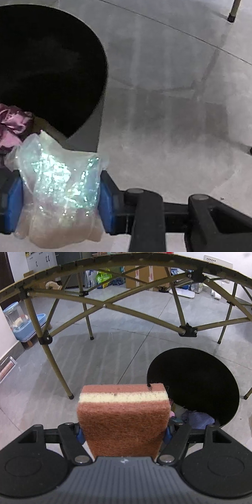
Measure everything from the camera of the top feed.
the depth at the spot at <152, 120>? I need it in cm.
It's 59.9cm away.

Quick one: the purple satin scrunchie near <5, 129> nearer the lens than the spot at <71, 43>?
no

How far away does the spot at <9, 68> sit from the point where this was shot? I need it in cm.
That's 40.6cm.

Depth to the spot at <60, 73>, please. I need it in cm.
That's 40.9cm.

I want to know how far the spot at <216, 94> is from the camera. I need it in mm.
The depth is 655mm.

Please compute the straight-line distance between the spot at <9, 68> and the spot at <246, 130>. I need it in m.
roughly 0.492m

